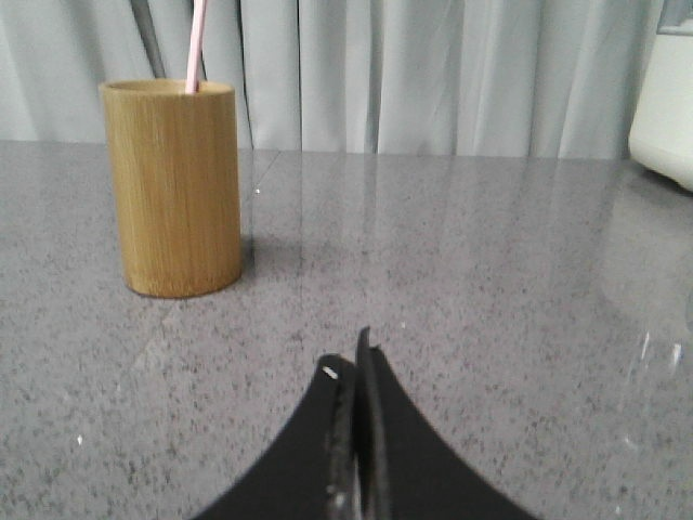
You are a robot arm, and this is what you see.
In the left-right direction, the bamboo holder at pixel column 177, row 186 is displaced from the claw by 0.106 metres to the left.
Depth-wise, along the approach, the chopstick lies in front of the fingers by 0.282 metres.
For the fingers to line up with the chopstick, the hand should shift 0.103 metres to the left.
In the wrist camera image, the vertical offset of the chopstick from the gripper's pointing line is 0.071 metres up.
Along the gripper's pointing direction, the bamboo holder lies ahead of the fingertips by 0.219 metres.
